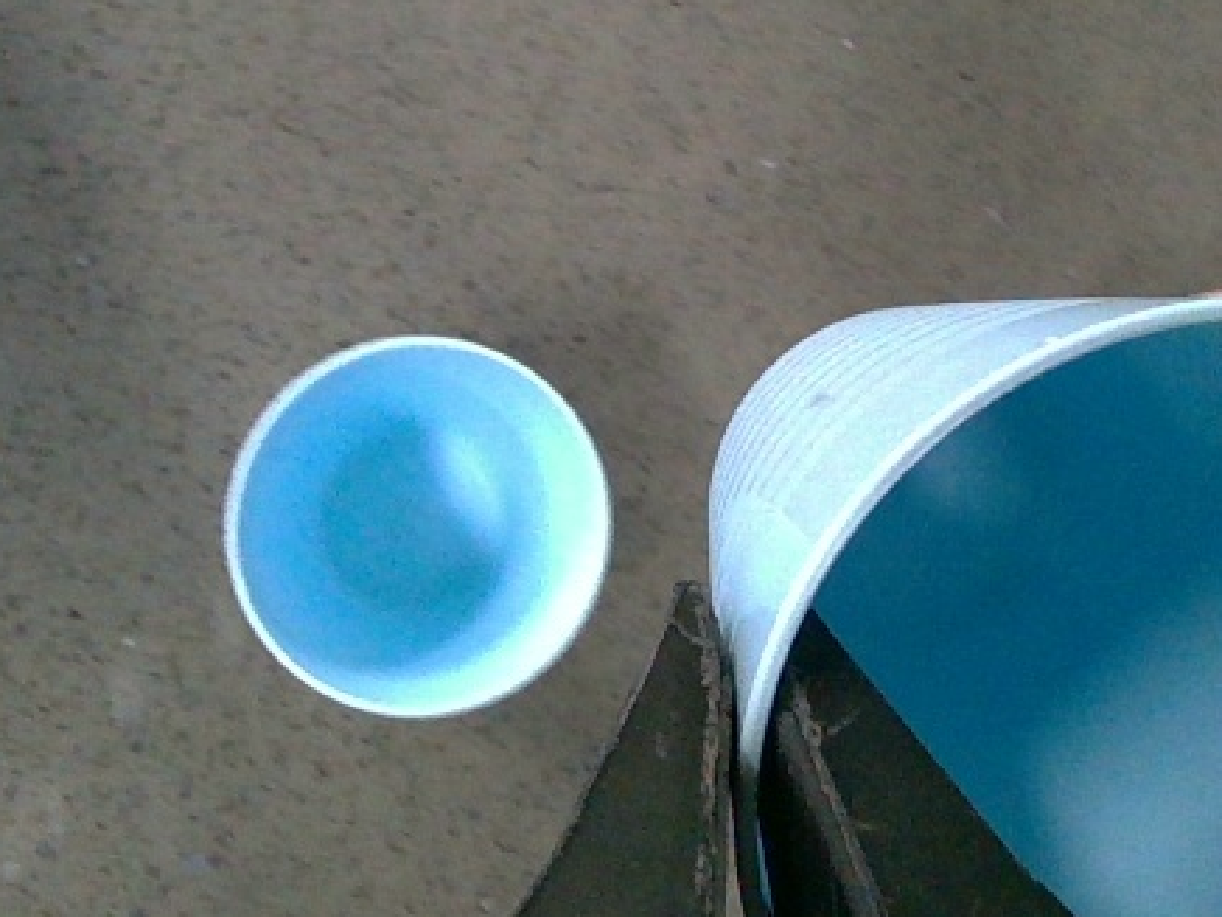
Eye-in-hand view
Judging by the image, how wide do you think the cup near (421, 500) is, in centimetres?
Approximately 7.5 centimeters.
